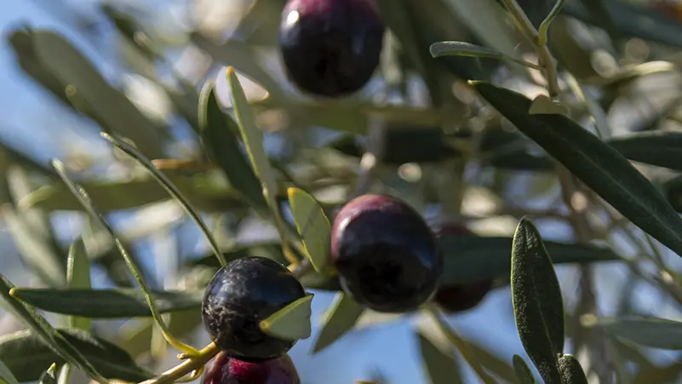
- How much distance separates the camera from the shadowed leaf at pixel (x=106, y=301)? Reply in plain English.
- In camera coordinates, the shadowed leaf at pixel (x=106, y=301) has a depth of 199 mm.
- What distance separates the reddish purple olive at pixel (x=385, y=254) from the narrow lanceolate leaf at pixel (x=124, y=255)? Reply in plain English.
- The distance separating the reddish purple olive at pixel (x=385, y=254) and the narrow lanceolate leaf at pixel (x=124, y=255) is roughly 44 mm.
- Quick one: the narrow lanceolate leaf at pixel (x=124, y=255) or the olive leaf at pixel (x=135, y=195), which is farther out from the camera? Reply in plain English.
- Of the olive leaf at pixel (x=135, y=195) and the narrow lanceolate leaf at pixel (x=124, y=255), the one with the larger depth is the olive leaf.
